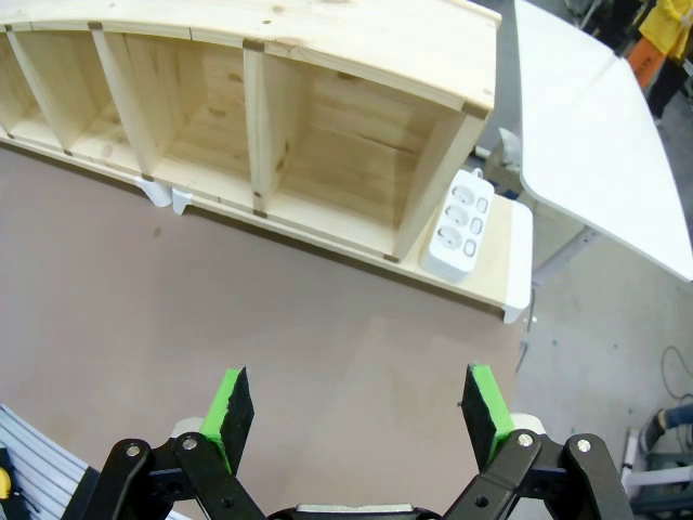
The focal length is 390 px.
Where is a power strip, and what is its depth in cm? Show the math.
Location: (461, 222)
Edge pixels: (439, 218), (482, 236)
Span in pixels = √((482 − 439)² + (236 − 218)²) = 47 px
Physical span ≈ 6.7 cm
Depth = focal length × physical span ÷ span in pixels = 390 × 6.7 ÷ 47 = 55.6 cm
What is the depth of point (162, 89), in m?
0.458
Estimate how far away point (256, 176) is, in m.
0.459
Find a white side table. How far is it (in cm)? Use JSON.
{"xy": [585, 141], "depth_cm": 86.8}
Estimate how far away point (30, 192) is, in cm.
54.7
